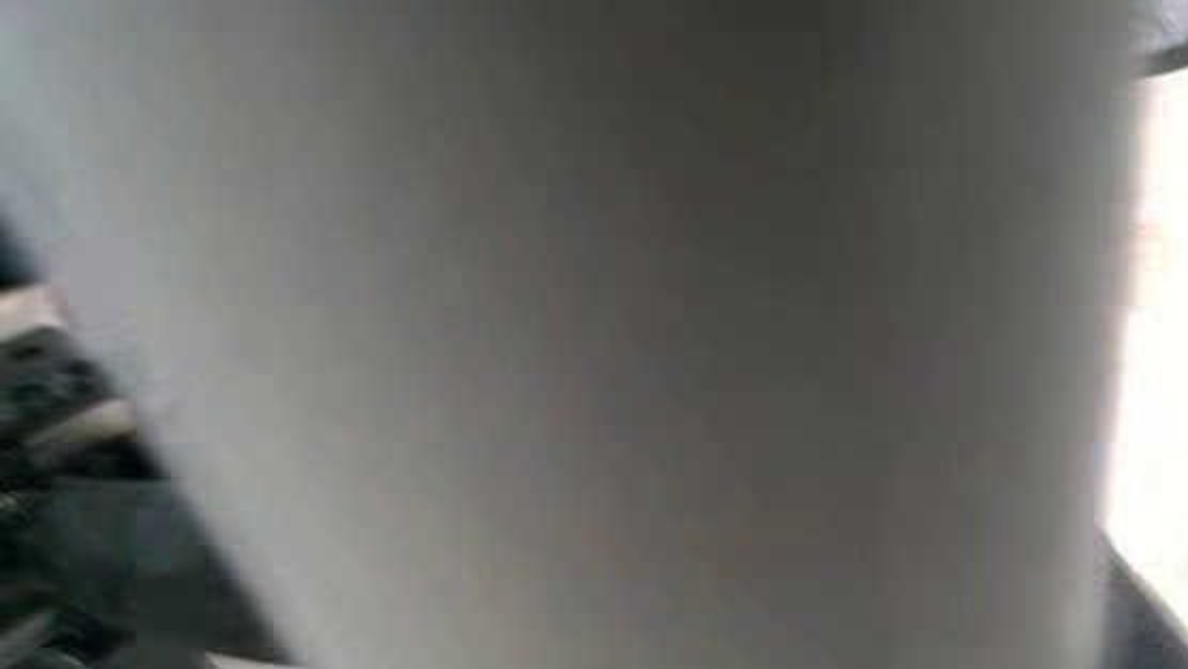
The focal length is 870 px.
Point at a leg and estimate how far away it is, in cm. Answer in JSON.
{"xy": [644, 387], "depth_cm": 4.0}
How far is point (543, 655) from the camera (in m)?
0.05
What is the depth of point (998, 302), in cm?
4.1
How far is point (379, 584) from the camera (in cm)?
4.8
